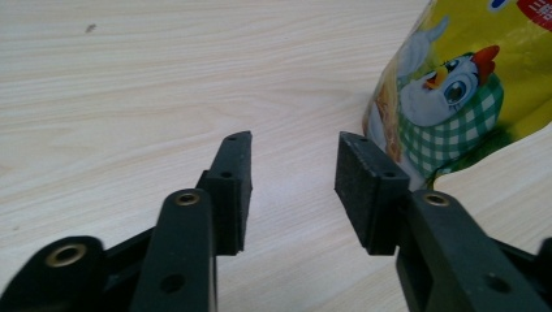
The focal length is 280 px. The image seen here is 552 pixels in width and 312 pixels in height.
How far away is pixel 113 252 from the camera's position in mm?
64

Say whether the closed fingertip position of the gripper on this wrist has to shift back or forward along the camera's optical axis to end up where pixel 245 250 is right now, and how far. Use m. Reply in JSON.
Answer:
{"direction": "forward", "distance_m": 0.033}

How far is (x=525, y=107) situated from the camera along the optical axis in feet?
0.325

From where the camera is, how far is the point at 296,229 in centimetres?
15.9

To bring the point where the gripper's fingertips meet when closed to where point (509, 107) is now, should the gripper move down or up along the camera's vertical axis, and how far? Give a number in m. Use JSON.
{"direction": "up", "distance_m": 0.025}

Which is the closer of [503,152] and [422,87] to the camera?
[422,87]

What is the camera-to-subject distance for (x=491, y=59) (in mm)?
109

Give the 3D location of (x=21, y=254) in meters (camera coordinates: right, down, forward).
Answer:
(-0.117, 0.045, 0.129)

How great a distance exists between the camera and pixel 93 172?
160mm

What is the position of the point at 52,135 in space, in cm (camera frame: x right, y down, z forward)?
(-13.6, -1.2, 17.1)

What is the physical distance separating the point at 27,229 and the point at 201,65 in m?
0.162

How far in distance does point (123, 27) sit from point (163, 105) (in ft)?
0.368

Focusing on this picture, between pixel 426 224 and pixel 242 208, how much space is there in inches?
1.89

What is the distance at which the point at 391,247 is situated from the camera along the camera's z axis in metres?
0.087

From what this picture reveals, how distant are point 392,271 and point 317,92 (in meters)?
0.148

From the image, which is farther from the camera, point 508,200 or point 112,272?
point 508,200

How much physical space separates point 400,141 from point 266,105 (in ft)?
0.340

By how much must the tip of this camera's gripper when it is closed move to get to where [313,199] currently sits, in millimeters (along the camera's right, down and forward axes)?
(13, 19, 60)

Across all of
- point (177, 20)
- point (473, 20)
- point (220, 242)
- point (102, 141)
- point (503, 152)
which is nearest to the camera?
point (220, 242)

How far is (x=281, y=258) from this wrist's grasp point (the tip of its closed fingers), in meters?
0.057

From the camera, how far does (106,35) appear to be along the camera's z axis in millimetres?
243

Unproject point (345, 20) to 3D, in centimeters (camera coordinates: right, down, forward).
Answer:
(8.5, -16.7, 34.4)

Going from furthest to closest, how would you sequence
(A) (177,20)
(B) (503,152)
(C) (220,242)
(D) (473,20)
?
(A) (177,20) > (B) (503,152) > (D) (473,20) > (C) (220,242)

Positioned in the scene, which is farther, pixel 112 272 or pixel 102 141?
pixel 102 141

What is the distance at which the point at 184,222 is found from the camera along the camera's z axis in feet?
0.212

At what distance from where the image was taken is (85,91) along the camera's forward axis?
19.8 cm

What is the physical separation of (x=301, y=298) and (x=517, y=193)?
0.604ft
